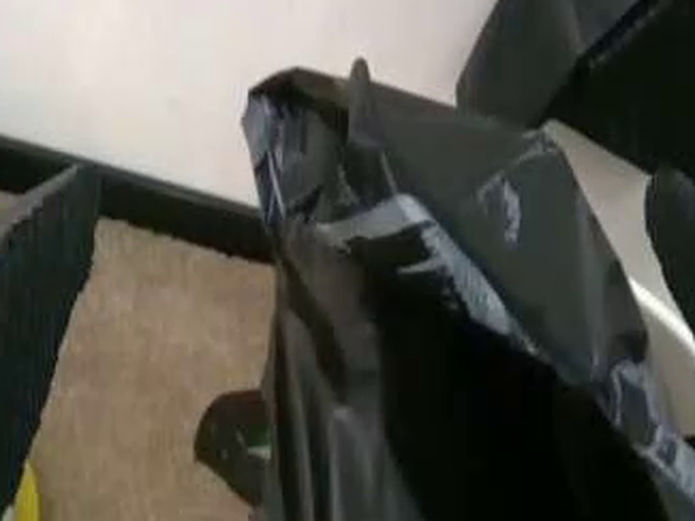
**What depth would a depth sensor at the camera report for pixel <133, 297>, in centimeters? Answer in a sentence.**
From the lens, pixel <133, 297> is about 64.5 cm away.

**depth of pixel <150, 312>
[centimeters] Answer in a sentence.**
The camera sees pixel <150, 312> at a depth of 64.3 cm.

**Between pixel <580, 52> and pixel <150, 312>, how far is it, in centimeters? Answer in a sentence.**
From pixel <150, 312> to pixel <580, 52> it is 41.0 cm.

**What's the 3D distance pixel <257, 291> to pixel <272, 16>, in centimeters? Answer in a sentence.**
The 3D distance between pixel <257, 291> and pixel <272, 16> comes to 21.7 cm.

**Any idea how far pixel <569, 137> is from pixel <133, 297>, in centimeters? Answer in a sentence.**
The distance separating pixel <569, 137> and pixel <133, 297> is roughly 41.5 cm.

